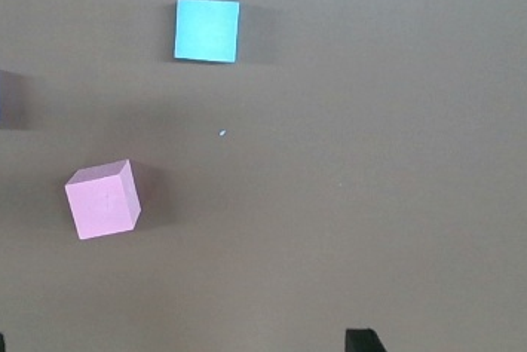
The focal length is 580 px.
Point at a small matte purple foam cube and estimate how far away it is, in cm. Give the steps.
Position in the image: (103, 196)
Edge pixels: (96, 167), (110, 234)
Size in pixels = √((110 − 96)² + (234 − 167)²) = 68 px
Physical size ≈ 7.3 cm
Depth = focal length × physical size ÷ size in pixels = 580 × 7.3 ÷ 68 = 62.3 cm
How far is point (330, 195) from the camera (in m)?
0.652
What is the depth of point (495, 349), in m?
0.682
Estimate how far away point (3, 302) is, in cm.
69.8
